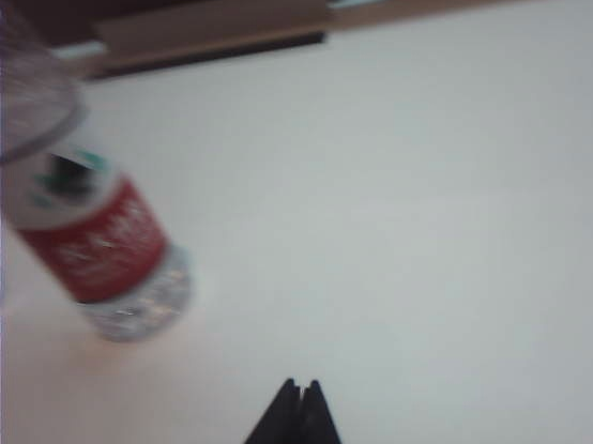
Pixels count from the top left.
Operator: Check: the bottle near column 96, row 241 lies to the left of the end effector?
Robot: yep
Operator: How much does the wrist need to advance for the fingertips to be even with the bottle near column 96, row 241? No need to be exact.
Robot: The approach-axis offset between the TCP and the bottle near column 96, row 241 is 14 centimetres.
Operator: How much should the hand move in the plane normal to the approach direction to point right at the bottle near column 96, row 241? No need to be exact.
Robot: The sideways and vertical offset from the gripper's axis to the bottle near column 96, row 241 is 12 centimetres to the left and 6 centimetres down.
